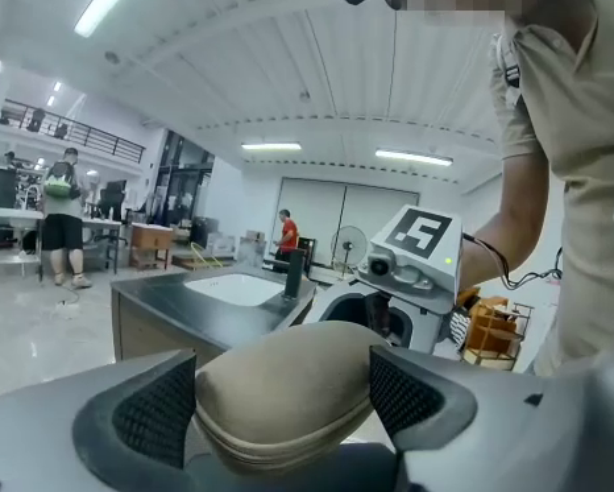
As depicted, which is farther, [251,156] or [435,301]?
[251,156]

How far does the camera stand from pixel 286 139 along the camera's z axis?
3.63 meters

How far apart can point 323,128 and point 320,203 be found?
2.21 meters

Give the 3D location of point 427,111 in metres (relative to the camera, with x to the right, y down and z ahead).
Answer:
(1.610, -1.751, 2.160)

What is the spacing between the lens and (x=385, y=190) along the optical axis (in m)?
4.58

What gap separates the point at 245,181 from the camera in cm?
523.8

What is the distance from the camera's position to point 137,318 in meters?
0.38

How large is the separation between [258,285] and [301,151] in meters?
4.01

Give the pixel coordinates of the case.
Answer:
(282, 399)

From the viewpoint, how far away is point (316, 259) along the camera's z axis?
5.00m

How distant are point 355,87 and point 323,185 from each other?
2.85m

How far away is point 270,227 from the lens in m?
5.17

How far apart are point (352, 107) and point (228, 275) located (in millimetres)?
2789

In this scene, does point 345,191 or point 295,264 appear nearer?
point 295,264

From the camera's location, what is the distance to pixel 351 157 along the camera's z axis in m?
4.09

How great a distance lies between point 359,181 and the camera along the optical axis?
15.215 ft

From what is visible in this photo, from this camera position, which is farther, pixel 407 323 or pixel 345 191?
pixel 345 191

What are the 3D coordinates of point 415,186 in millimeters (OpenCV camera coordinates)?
(2557, -1385, 4344)
